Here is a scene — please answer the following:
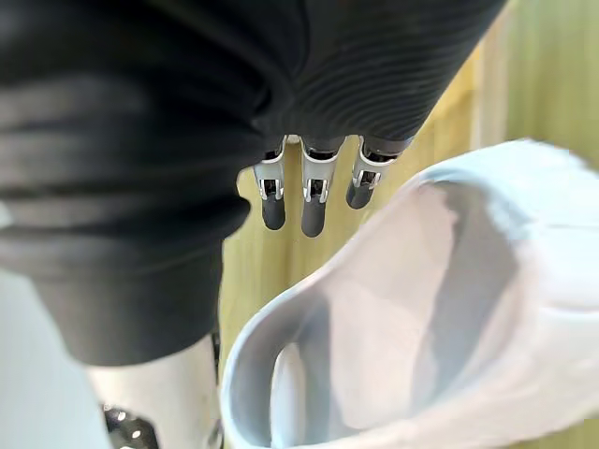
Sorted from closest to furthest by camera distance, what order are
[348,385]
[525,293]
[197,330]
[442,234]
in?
[197,330]
[525,293]
[442,234]
[348,385]

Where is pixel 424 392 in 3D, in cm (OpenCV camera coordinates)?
(6.2, 7.3, 13.2)

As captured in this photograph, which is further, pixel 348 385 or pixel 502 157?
pixel 348 385

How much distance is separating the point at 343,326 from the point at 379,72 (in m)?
0.13

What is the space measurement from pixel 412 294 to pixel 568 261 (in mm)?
62

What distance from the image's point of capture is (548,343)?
0.318ft

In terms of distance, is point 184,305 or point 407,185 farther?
point 407,185

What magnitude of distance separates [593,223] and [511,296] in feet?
0.12

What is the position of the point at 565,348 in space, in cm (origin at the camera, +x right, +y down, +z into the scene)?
(9.3, 3.8, 9.4)

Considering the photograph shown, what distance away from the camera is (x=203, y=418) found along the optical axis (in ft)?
0.23

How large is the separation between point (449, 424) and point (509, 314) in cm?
5.0

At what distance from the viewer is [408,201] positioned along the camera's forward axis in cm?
13.6

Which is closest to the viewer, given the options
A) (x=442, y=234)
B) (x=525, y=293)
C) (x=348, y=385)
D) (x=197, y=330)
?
(x=197, y=330)

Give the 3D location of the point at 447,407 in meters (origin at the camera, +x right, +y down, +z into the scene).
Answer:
(0.061, 0.068, 0.111)

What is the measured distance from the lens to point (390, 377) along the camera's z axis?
146 mm

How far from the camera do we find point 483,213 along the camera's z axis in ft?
0.38

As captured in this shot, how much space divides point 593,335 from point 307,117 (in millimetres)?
113

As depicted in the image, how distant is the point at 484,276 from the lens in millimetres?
117

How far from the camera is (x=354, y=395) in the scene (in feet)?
0.51

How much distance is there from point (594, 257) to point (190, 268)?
0.391ft

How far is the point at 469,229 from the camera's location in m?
0.12

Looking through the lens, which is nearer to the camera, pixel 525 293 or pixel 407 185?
pixel 525 293

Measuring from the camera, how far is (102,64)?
32mm
